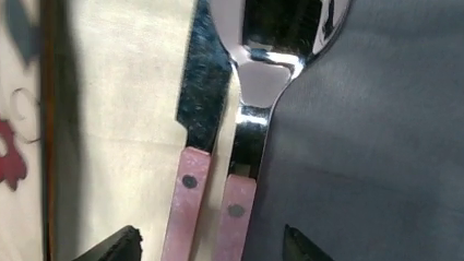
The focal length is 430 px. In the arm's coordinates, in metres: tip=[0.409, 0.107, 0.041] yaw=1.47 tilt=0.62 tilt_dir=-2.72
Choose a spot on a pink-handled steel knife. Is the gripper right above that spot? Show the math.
Pink-handled steel knife: at (190, 162)
Going straight down, the gripper lands at: (228, 217)
Error right in the image: about -0.016 m
Error up in the image: about 0.019 m
Image right, in the arm's axes = (cos(yaw), sin(yaw)) = (cos(1.47), sin(1.47)) = (0.101, 0.995)
Image up, in the arm's axes = (-sin(yaw), cos(yaw)) = (-0.995, 0.101)
Move = error right * image right + error up * image up = -0.016 * (0.101, 0.995) + 0.019 * (-0.995, 0.101) = (-0.021, -0.014) m
New position = tip + move = (0.409, 0.107) + (-0.021, -0.014) = (0.388, 0.093) m
Distance to move = sqrt((-0.021)^2 + (-0.014)^2) = 0.025 m
Lined up (within 0.02 m)? 0.025 >= 0.02, so no
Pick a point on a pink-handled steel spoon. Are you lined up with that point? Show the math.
Pink-handled steel spoon: at (250, 129)
Going straight down, the gripper lands at: (228, 217)
Error right in the image: about 0.008 m
Error up in the image: about 0.035 m
Image right, in the arm's axes = (cos(yaw), sin(yaw)) = (cos(1.47), sin(1.47)) = (0.101, 0.995)
Image up, in the arm's axes = (-sin(yaw), cos(yaw)) = (-0.995, 0.101)
Move = error right * image right + error up * image up = 0.008 * (0.101, 0.995) + 0.035 * (-0.995, 0.101) = (-0.034, 0.011) m
New position = tip + move = (0.409, 0.107) + (-0.034, 0.011) = (0.375, 0.118) m
Distance to move = sqrt((-0.034)^2 + 0.011^2) = 0.036 m
Lined up (within 0.02 m)? 0.036 >= 0.02, so no
